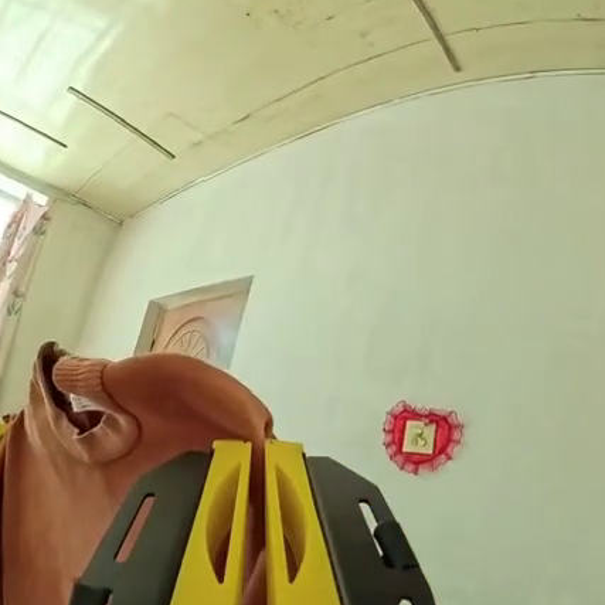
When you look at this picture and think about how far things are from the camera, which would you say is nearer, point <104, 193> or point <366, 312>?
Options: point <104, 193> | point <366, 312>
point <366, 312>
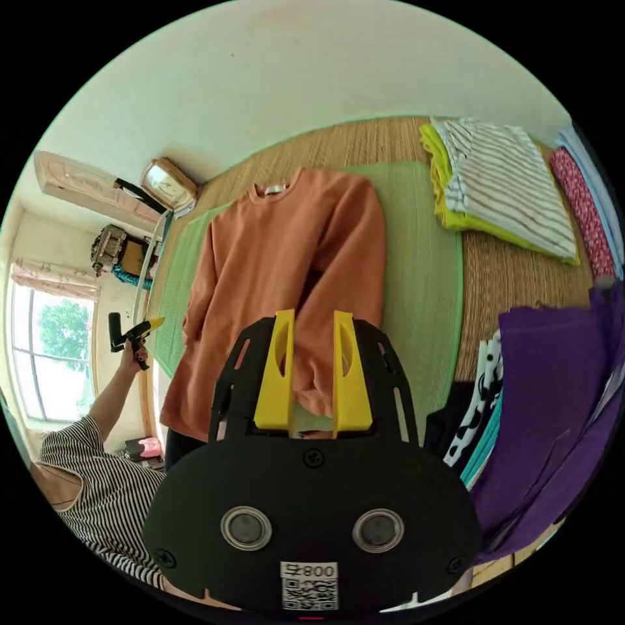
When you look at this picture and think about how far things are from the camera, which would you say is nearer, point <420, 314> or point <198, 206>?
Options: point <198, 206> | point <420, 314>
point <420, 314>
